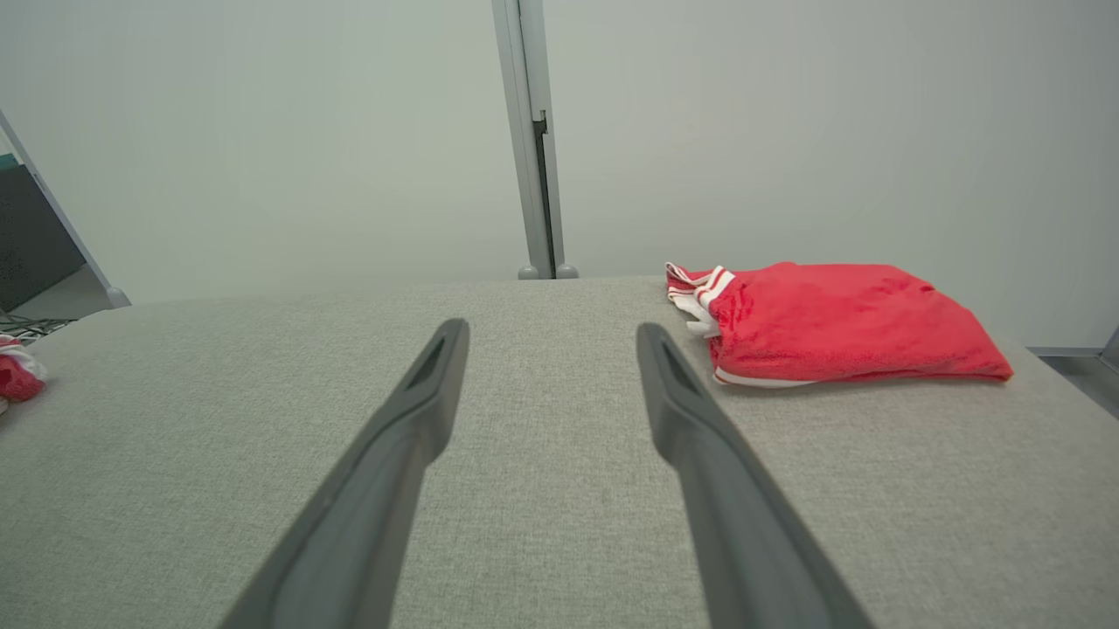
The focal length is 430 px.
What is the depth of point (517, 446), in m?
0.265
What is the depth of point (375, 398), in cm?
31.6
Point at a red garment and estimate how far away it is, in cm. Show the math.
Location: (822, 321)
Opposite edges: (688, 325), (979, 323)
Apparent span = sqrt((979 - 688)**2 + (325 - 323)**2) = 291 px
Physical span ~ 20.5 cm
Distance from the camera = focal length * physical span / apparent span = 430 * 20.5 / 291 = 30.3 cm
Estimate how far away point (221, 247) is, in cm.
83.9
